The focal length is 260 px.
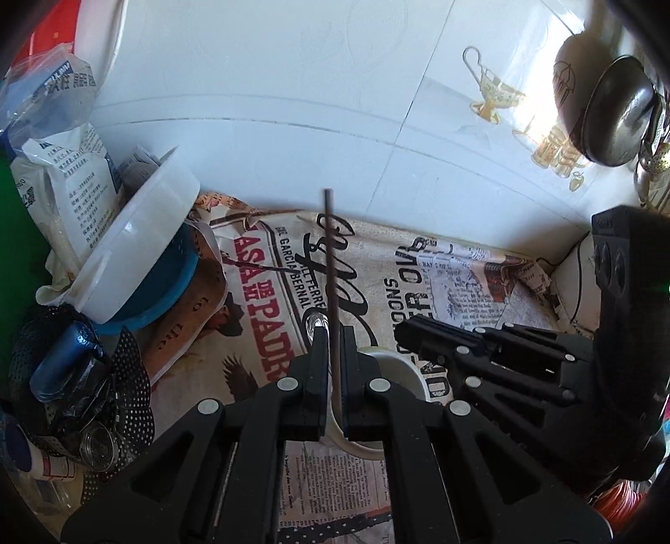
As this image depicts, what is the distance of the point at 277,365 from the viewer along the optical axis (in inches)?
10.19

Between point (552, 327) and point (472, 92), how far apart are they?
20.12 inches

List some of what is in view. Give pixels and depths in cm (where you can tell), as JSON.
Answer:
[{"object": "silver utensil handle", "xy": [314, 324]}, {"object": "white cup", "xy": [401, 372], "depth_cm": 19.7}, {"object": "white tiled wall", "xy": [292, 84], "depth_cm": 21.0}, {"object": "pot lid", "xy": [619, 112]}, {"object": "thin dark chopstick", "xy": [331, 260]}]

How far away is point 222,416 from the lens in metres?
0.06

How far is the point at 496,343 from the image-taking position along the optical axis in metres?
0.13

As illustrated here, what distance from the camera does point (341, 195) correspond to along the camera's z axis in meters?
0.33

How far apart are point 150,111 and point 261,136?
145 millimetres

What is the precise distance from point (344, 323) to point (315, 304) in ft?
0.14

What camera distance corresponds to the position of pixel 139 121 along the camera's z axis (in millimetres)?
198

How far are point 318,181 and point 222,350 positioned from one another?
0.23 meters

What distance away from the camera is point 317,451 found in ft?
0.69

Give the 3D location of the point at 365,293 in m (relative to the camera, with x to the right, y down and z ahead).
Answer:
(0.041, 0.032, 0.349)

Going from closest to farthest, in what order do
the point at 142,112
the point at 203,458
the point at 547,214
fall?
the point at 203,458
the point at 142,112
the point at 547,214

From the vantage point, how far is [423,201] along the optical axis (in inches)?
13.71

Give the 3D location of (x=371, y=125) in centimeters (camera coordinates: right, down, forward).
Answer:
(4.0, -16.2, 25.6)

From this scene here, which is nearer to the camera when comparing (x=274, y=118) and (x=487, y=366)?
(x=487, y=366)

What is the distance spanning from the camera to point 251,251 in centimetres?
33.7

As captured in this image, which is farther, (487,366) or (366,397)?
(487,366)
